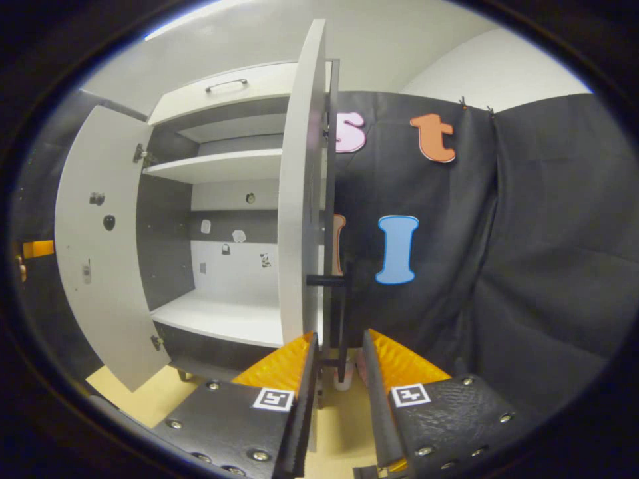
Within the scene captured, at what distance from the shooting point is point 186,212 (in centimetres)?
52.0

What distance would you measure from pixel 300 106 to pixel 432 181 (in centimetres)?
68.2

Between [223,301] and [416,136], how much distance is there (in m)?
0.91

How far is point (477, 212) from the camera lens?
2.008 ft

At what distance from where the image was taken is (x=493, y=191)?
0.60 m

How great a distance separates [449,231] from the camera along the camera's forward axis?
0.65 m

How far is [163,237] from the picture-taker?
0.43 m

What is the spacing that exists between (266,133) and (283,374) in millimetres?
592

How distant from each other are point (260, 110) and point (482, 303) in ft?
3.14

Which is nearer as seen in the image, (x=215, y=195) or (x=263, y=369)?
(x=263, y=369)

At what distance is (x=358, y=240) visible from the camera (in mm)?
701

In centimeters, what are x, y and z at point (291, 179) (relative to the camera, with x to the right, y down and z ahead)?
(-2.0, -4.7, 14.3)

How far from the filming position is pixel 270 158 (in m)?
0.34

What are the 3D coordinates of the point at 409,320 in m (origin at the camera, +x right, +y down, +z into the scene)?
(0.329, 0.342, 0.685)

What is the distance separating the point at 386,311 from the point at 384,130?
767mm

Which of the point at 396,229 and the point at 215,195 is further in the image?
the point at 396,229

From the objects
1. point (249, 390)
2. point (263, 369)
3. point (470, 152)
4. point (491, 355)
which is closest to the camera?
point (249, 390)

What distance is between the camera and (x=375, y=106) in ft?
2.22

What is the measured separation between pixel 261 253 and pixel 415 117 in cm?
80.5

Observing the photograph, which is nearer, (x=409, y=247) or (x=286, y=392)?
(x=286, y=392)

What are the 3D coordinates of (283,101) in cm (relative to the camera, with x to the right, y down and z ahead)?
(-7.7, -31.0, 33.3)

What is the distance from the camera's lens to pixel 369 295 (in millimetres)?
703

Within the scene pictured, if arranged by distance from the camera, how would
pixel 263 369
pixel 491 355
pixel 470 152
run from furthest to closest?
pixel 470 152, pixel 491 355, pixel 263 369
